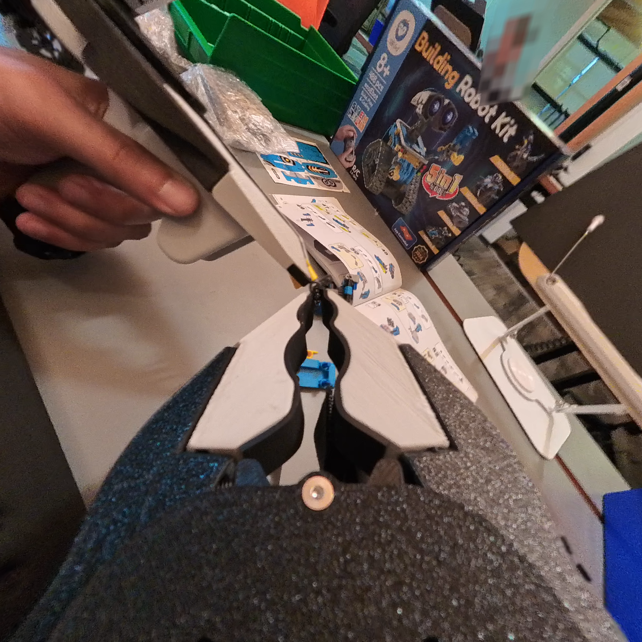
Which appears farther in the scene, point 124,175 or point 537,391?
point 537,391

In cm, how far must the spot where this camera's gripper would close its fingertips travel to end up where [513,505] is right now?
11.8

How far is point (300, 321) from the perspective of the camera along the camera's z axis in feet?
0.358

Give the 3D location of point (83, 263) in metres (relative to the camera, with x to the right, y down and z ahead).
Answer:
(-0.169, -0.041, 0.191)

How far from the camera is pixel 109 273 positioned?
0.649 feet

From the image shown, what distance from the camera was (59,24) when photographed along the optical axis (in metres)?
0.098

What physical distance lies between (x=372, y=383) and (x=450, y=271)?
1.792ft

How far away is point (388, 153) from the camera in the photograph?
0.456 m

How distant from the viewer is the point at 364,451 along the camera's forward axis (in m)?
0.069

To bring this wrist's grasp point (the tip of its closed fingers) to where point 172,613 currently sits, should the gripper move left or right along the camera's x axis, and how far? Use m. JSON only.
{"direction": "left", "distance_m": 0.020}

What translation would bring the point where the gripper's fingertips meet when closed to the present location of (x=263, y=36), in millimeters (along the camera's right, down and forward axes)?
(-75, -361, 204)

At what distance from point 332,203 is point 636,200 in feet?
1.215

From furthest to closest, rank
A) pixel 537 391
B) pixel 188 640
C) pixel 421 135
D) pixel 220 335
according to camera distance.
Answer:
pixel 537 391 > pixel 421 135 > pixel 220 335 > pixel 188 640

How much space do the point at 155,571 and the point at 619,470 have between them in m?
3.033

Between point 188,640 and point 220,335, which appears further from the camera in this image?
point 220,335

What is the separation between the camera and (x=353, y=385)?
79mm

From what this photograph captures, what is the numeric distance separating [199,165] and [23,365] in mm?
141

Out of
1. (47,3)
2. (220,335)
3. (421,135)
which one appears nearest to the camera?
(47,3)

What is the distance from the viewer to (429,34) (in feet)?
1.194

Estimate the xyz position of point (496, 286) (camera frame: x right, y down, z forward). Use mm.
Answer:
(1829, -365, 2814)

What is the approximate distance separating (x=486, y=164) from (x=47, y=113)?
0.431 metres

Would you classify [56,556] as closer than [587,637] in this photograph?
No

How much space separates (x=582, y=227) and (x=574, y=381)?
176.3cm

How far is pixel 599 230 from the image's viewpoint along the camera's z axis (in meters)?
0.329

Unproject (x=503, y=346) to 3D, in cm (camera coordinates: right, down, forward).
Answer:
(32.7, 4.5, 48.3)

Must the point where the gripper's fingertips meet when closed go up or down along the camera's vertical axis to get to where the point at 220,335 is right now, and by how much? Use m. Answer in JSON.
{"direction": "down", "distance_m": 0.027}

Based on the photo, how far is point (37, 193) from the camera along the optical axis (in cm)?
13.2
